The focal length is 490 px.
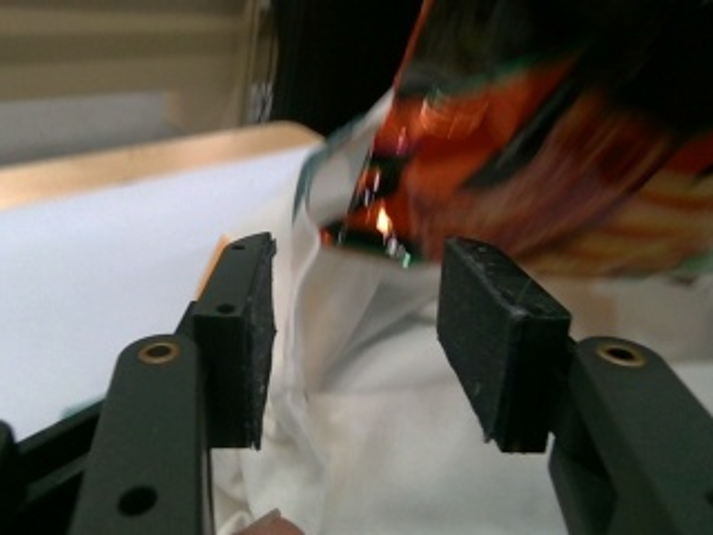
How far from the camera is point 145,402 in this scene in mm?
60

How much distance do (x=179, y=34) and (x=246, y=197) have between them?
4.563 ft

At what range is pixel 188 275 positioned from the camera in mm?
291

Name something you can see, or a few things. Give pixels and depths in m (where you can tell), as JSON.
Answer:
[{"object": "chip bag", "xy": [560, 146]}, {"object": "white cloth", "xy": [373, 380], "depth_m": 0.251}]

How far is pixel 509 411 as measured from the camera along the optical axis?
0.09 m

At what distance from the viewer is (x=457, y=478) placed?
217 millimetres

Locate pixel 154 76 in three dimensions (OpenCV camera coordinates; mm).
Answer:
(-654, -619, 1508)

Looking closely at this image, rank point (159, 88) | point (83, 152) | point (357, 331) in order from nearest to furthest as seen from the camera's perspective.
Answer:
point (357, 331)
point (159, 88)
point (83, 152)

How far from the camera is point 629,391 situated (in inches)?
2.70

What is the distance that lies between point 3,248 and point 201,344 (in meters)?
0.27

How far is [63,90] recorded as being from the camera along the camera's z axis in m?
1.32

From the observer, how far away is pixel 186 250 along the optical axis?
0.31 metres

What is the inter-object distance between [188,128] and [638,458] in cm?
230.6

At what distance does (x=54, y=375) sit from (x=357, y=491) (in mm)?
148

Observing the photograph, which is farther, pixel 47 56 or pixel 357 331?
pixel 47 56

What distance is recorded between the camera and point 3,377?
20.5cm

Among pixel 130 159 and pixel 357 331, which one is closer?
pixel 357 331

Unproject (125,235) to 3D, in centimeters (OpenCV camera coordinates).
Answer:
(-15.4, -2.2, 30.9)
